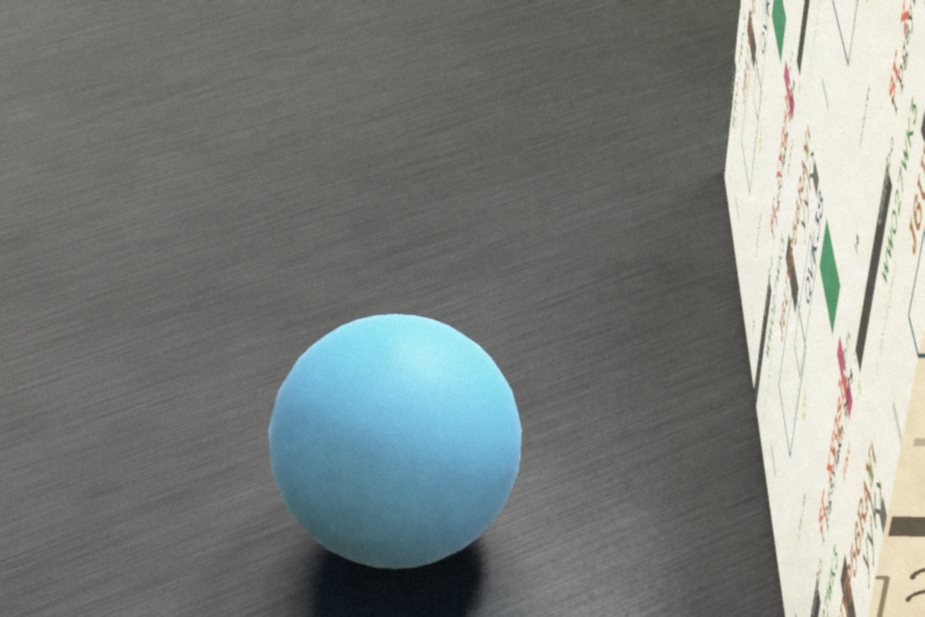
Estimate how far from the lens point (840, 390) is. (Unit: centimeters) Number only.
45.0
Estimate how far from the lens the ball at (395, 441) is. (Unit: centimeters) Number only.
49.6
Estimate how far from the lens point (317, 346) is. (Unit: centimeters) Number only.
52.0
Estimate how far from the lens point (785, 364) is. (Unit: centimeters) Number only.
53.4
Estimate how far from the lens point (490, 471) is. (Unit: centimeters) Number only.
50.8
Estimate how far from the lens point (737, 138) is. (Unit: centimeters) Number only.
65.0
depth from camera for point (409, 428)
(Unit: centimeters) Number only.
49.6
